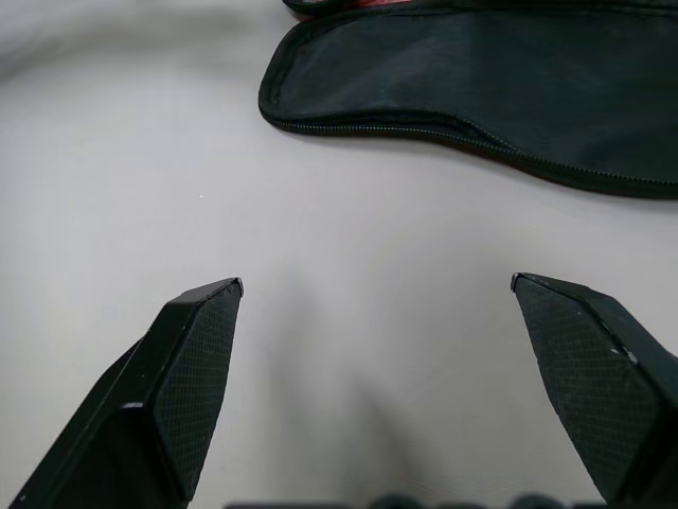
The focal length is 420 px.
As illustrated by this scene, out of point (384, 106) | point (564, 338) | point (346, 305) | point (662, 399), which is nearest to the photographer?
point (662, 399)

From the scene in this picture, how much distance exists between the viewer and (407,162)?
195mm

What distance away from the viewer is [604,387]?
6.8 centimetres

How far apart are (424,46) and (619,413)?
0.226 meters

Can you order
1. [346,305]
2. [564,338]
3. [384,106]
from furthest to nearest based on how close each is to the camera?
1. [384,106]
2. [346,305]
3. [564,338]

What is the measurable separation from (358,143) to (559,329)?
14.7 centimetres

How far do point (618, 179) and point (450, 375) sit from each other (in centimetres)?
11.1

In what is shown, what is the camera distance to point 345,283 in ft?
0.520

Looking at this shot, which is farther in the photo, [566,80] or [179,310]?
[566,80]

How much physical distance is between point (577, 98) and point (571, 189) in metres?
0.058

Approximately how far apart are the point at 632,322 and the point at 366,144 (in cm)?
15.5

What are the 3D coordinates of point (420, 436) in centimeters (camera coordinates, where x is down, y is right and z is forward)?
(5.4, 2.6, 12.5)

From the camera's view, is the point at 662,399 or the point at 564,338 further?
the point at 564,338

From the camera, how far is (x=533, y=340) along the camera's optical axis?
3.74 inches

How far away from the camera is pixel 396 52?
0.778 feet

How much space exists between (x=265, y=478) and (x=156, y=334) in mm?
72

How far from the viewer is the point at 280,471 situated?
12.1cm

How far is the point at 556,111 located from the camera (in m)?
0.197

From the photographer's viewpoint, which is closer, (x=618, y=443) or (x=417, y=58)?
(x=618, y=443)

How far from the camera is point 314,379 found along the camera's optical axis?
0.454 feet

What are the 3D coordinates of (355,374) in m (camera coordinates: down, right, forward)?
(0.040, 0.007, 0.139)

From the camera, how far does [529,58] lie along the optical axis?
22.5cm

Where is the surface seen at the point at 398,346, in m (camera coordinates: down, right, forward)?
(0.031, 0.022, 0.142)
